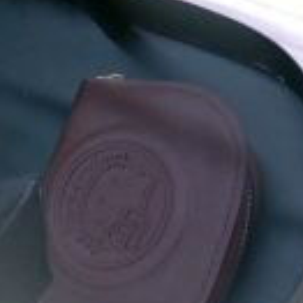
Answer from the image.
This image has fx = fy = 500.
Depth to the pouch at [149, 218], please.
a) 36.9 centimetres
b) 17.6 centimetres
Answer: b
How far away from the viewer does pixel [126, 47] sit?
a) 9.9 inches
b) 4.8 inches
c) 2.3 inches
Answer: a
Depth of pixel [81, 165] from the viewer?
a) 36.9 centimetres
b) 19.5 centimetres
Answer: b
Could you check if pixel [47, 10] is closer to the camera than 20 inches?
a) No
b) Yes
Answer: b
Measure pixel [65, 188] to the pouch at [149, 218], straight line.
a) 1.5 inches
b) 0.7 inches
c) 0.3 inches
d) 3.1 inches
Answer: a
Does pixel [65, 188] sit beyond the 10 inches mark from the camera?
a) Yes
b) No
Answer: b
